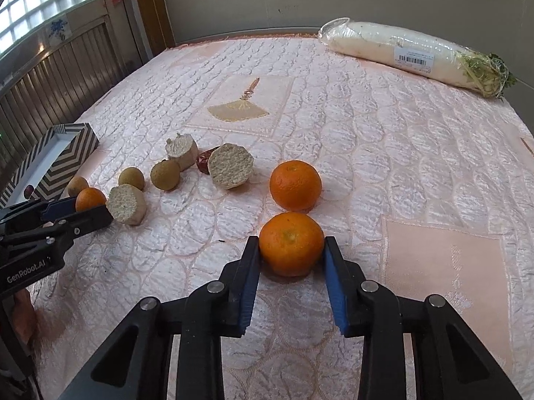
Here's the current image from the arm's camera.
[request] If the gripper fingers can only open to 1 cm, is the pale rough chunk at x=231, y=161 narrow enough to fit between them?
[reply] no
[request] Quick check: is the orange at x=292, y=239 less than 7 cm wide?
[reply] yes
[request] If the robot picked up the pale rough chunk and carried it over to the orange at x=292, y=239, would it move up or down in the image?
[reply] down
